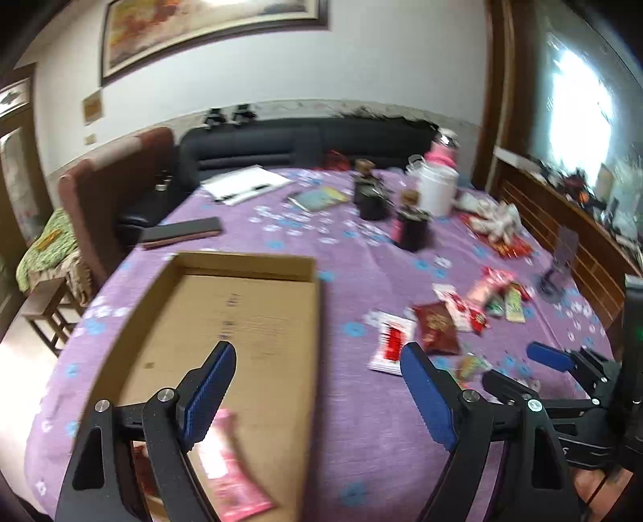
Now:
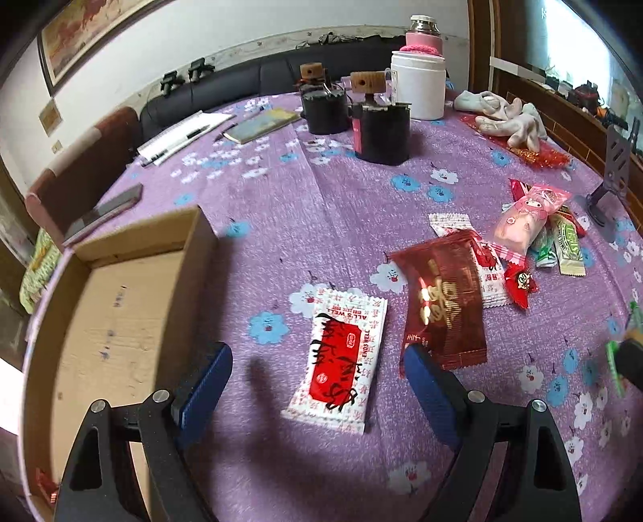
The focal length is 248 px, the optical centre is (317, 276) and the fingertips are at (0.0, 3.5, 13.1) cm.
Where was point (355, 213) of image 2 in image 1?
[394, 278]
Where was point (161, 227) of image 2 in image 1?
[282, 262]
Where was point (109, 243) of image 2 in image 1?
[221, 260]
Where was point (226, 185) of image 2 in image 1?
[310, 244]
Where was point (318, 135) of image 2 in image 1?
[364, 220]
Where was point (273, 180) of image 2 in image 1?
[344, 249]
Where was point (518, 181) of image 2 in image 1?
[487, 267]
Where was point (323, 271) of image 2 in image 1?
[379, 305]
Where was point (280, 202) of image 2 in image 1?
[351, 264]
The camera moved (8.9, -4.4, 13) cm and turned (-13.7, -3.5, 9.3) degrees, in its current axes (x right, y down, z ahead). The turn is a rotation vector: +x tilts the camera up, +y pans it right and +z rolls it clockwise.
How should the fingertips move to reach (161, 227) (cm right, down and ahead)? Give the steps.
Same point in image 1: (282, 262)
Lens distortion: too large to triangulate
Estimated depth ≈ 16.6 cm
Right of the camera ≈ -12.5 cm
Down from the camera ≈ -4.0 cm
Offset = (right, down, depth) − fingertips = (-12.5, -4.0, 16.6) − (0.0, 3.5, 13.1) = (-12.5, -7.5, 3.5) cm
Between the fingers? no
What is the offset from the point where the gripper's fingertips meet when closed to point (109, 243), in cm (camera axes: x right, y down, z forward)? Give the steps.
Same point in image 1: (221, 260)
Lens distortion: too large to triangulate
Estimated depth ≈ 17.5 cm
Right of the camera ≈ -20.3 cm
Down from the camera ≈ -3.2 cm
Offset = (right, down, depth) − fingertips = (-20.3, -3.2, 17.5) − (0.0, 3.5, 13.1) = (-20.3, -6.7, 4.4) cm
Between the fingers? no
